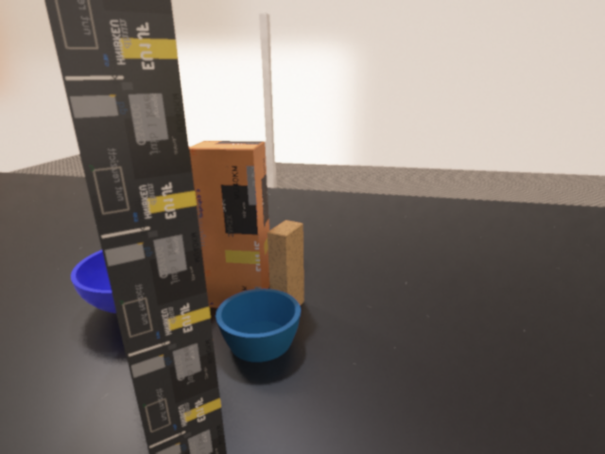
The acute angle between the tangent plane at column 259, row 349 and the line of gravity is 15°.
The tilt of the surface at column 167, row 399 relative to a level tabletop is 90°.
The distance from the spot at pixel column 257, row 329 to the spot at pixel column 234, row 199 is 10 cm.
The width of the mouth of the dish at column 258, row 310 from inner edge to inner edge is 5 cm.
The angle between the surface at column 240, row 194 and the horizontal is 90°.
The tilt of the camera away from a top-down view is 68°.
